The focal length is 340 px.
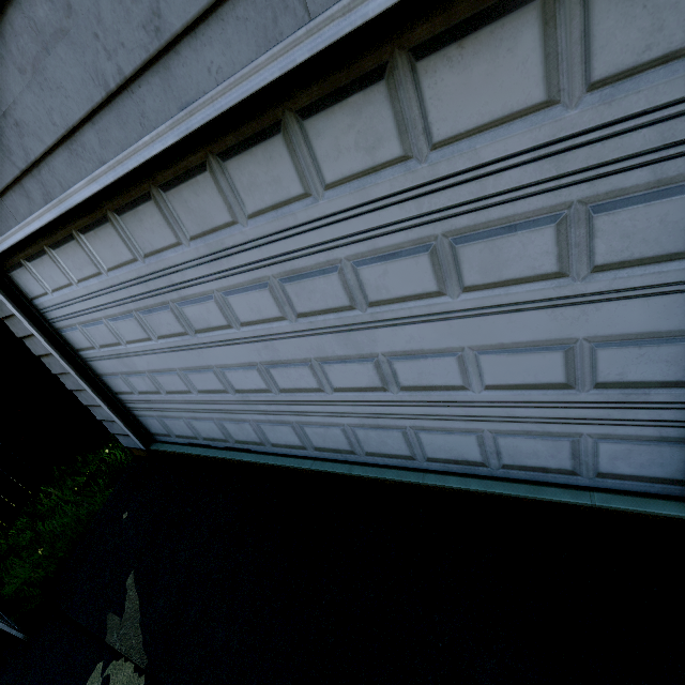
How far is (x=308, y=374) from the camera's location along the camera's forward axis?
95.3 inches

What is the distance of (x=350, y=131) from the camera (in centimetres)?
141

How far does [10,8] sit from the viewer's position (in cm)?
154

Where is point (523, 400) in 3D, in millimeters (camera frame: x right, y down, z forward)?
(986, 317, 1862)

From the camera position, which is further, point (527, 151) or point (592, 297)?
point (592, 297)

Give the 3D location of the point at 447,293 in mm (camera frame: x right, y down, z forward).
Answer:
(512, -237, 1664)

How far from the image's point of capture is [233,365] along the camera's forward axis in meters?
2.71

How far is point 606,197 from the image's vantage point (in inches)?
48.0

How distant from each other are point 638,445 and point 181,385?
3.38m

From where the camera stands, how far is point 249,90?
1.33m

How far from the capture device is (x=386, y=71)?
1.25m

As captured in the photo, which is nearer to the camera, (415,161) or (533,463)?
(415,161)

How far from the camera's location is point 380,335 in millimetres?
1974

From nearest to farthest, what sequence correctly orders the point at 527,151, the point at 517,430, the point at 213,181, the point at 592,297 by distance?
the point at 527,151
the point at 592,297
the point at 213,181
the point at 517,430

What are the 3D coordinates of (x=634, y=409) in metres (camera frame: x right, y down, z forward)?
(1.41, 0.32, 1.65)

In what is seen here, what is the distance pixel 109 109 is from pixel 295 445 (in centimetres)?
259

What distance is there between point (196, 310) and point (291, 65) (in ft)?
5.62

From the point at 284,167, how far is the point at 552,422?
6.29 feet

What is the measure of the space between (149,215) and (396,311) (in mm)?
1625

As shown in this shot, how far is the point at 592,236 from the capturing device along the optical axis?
1303 mm

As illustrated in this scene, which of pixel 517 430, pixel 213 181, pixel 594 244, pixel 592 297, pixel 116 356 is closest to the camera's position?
pixel 594 244

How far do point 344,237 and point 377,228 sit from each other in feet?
0.59

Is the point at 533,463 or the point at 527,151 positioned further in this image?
the point at 533,463
